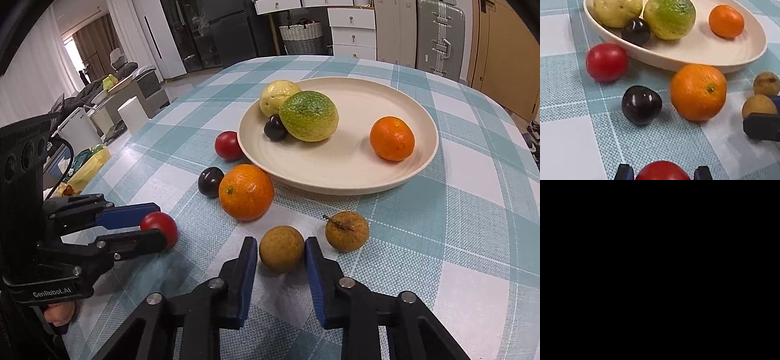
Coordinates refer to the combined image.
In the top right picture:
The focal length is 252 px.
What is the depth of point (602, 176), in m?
0.14
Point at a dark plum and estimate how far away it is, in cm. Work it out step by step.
Pixel: (642, 105)
Edge pixels: (623, 96), (658, 115)
Span in the image = √((658 - 623)² + (115 - 96)²) = 40 px
Real span ≈ 2.6 cm
Depth = focal length · real span / span in the image = 252 · 2.6 / 40 = 16.4 cm
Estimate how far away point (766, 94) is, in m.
0.20
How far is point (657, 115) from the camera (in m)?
0.17
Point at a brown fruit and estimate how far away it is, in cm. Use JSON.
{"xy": [758, 107], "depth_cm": 17.7}
